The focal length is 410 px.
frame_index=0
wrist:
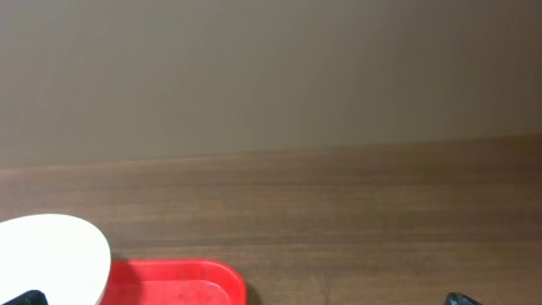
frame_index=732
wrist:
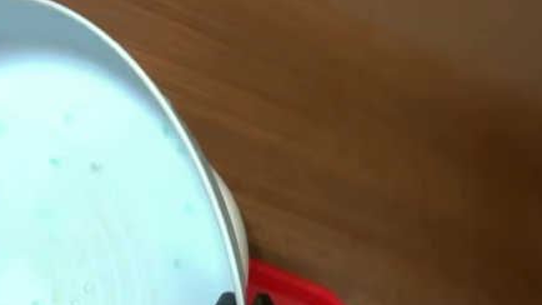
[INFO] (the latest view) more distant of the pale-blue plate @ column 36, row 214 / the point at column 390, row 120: the point at column 390, row 120
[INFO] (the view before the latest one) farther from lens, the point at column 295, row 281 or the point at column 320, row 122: the point at column 320, row 122
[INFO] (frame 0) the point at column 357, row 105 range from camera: 61.5 cm
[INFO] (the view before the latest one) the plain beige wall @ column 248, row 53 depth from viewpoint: 57.2 cm
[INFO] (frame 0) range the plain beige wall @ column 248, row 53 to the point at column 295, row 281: 33.3 cm
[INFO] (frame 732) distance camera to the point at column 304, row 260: 33.6 cm
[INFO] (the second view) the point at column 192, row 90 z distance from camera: 35.5 cm
